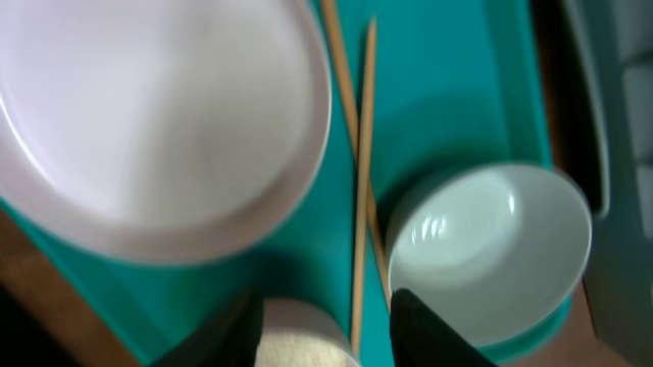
- What move in the plane normal to the approach direction makes the tool tip face the teal tray at <450, 92> head-on? Give it in mm. Answer in a sentence.
- The planar move that aligns the end effector with the teal tray at <450, 92> is 73 mm to the right and 35 mm up.
- Would the hand remain short of the teal tray at <450, 92> following a 260 mm forward move along its axis?
- nope
